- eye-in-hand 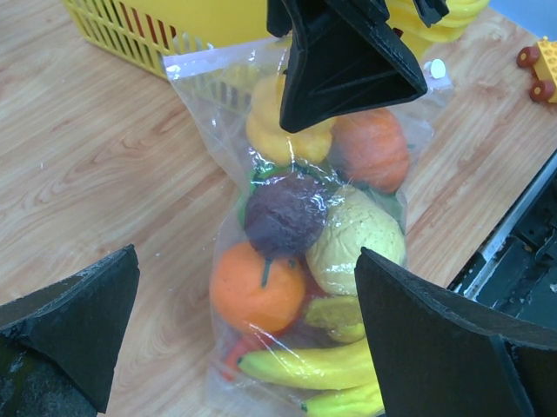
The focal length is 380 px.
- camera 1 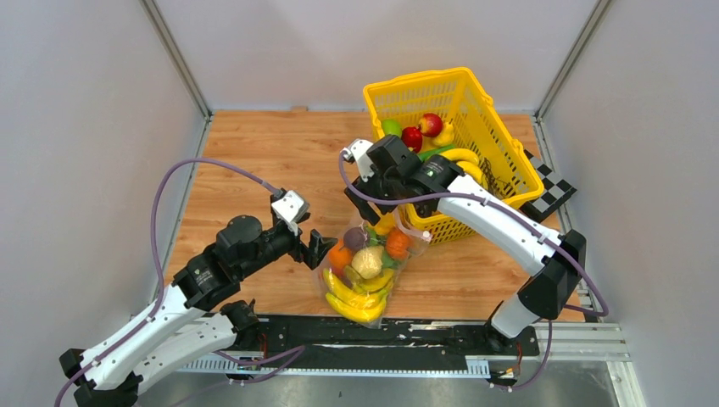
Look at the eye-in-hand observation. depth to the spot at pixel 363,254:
5.8 in
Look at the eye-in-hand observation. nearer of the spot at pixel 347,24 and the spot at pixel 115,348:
The spot at pixel 115,348
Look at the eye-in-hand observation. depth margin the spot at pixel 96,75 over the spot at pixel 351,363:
6.8 in
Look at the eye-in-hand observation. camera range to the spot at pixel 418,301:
3.9 in
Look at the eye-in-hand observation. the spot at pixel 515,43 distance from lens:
23.7 in
